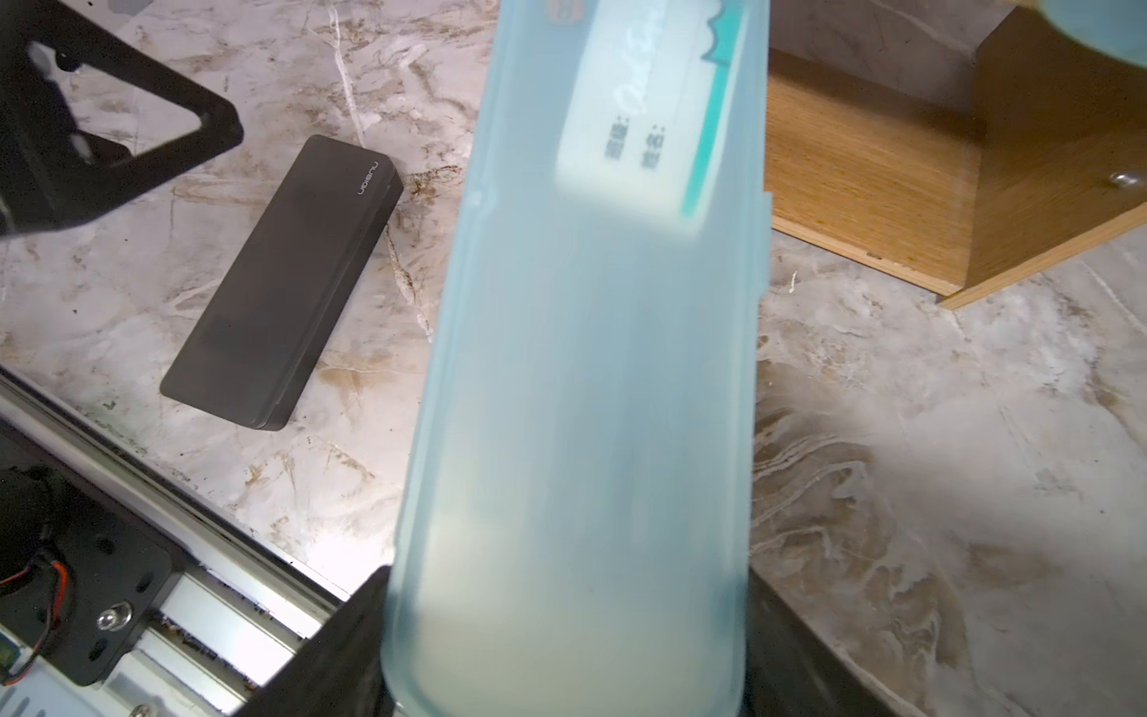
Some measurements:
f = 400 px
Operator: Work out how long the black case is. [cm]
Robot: 19.4
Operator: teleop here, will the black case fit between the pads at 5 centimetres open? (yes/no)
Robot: no
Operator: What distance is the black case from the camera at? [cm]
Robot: 24.9
